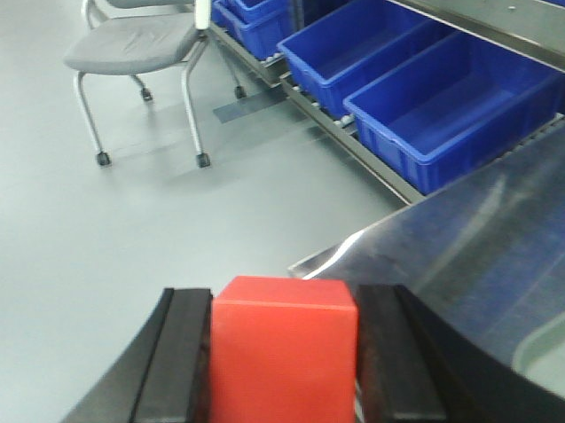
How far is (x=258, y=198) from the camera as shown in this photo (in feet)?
4.940

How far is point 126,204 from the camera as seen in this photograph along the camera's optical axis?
5.174 feet

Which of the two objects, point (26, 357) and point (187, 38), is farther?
point (187, 38)

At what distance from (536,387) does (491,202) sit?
422 mm

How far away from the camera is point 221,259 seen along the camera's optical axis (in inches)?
53.32

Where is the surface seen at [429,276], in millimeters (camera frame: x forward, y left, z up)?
(408, -135, -60)

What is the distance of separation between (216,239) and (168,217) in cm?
21.6

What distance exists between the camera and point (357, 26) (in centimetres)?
121.1

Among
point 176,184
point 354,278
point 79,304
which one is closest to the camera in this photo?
point 354,278

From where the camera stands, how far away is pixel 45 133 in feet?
6.838

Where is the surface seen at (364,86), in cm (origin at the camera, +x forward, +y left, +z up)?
(102.1, -19.3, 29.3)

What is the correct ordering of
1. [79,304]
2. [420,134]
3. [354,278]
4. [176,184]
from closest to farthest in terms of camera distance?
1. [354,278]
2. [420,134]
3. [79,304]
4. [176,184]

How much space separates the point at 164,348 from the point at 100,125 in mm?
2083

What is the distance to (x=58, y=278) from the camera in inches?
55.55

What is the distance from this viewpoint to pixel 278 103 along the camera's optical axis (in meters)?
1.862

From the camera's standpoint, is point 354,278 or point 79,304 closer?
point 354,278

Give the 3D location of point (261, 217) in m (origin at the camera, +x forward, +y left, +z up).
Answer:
(1.442, 0.070, -0.020)

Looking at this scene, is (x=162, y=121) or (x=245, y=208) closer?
(x=245, y=208)

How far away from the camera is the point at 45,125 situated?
2140 mm

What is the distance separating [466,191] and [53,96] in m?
2.346

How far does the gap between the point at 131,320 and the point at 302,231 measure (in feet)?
1.867

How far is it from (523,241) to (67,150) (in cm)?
190.9

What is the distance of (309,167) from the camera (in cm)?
157.7
